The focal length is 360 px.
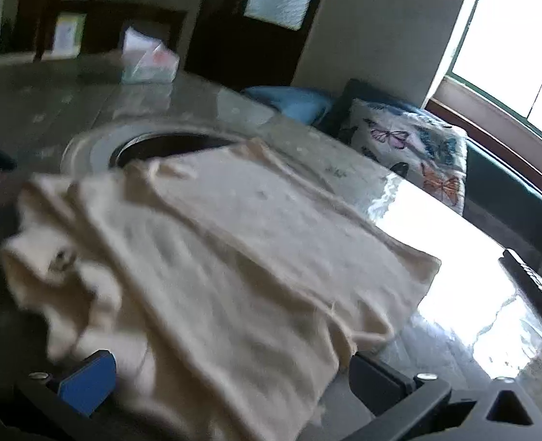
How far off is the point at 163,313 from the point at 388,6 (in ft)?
6.863

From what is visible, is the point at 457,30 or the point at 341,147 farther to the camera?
the point at 457,30

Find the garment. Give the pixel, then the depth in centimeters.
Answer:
(232, 261), 24.4 centimeters

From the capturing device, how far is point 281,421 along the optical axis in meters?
0.156

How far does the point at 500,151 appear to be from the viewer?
184.9 cm

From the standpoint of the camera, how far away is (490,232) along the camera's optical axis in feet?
5.307

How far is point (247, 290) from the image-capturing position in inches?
8.91

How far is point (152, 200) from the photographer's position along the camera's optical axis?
0.892 ft

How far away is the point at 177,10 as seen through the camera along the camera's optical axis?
2.230 m

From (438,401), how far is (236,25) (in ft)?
8.896

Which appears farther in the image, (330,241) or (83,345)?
(330,241)

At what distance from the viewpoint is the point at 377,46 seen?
5.909 feet

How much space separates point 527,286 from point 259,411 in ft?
1.699

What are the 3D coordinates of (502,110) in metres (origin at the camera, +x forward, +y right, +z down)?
(2.030, 1.604, -0.800)

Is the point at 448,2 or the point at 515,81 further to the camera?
the point at 515,81

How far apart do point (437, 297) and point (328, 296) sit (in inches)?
5.73

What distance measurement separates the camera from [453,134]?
1.541 metres

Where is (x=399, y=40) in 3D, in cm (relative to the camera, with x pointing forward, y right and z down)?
(173.0, 72.5, -101.0)
